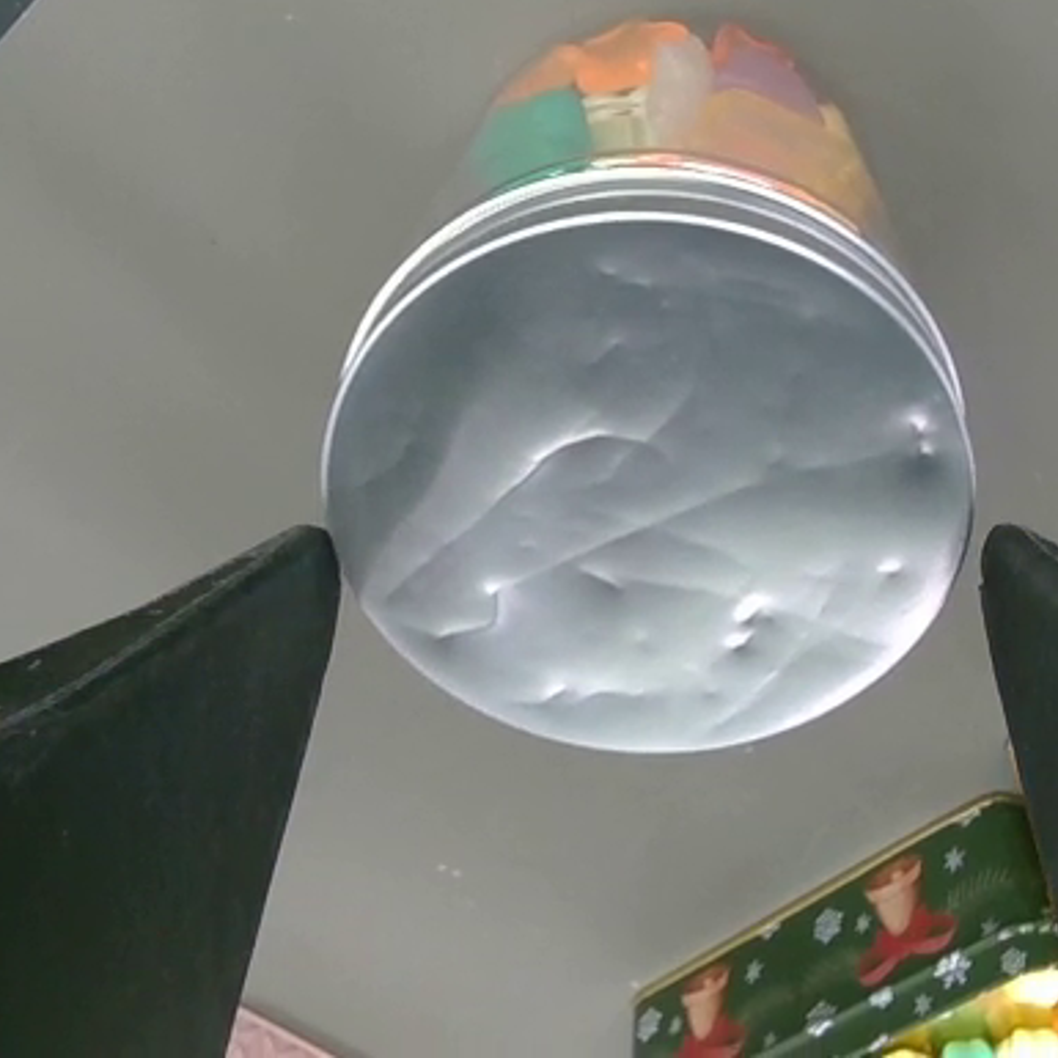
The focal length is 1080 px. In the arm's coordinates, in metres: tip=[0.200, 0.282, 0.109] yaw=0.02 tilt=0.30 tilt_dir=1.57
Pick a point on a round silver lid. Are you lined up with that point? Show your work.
Round silver lid: pixel (649, 454)
Where the gripper would land: (657, 553)
Error right in the image ≈ -0.001 m
Error up in the image ≈ 0.021 m
Image right, in the arm's axes = (cos(yaw), sin(yaw)) = (cos(0.02), sin(0.02)) = (1.000, 0.020)
Image up, in the arm's axes = (-sin(yaw), cos(yaw)) = (-0.020, 1.000)
Move = error right × image right + error up × image up = -0.001 × (1.000, 0.020) + 0.021 × (-0.020, 1.000) = (-0.001, 0.021) m
New position = tip + move = (0.200, 0.282) + (-0.001, 0.021) = (0.199, 0.303) m
Distance to move = √((-0.001)² + 0.021²) = 0.021 m
Lined up (within 0.02 m)? 0.021 ≥ 0.02, so no
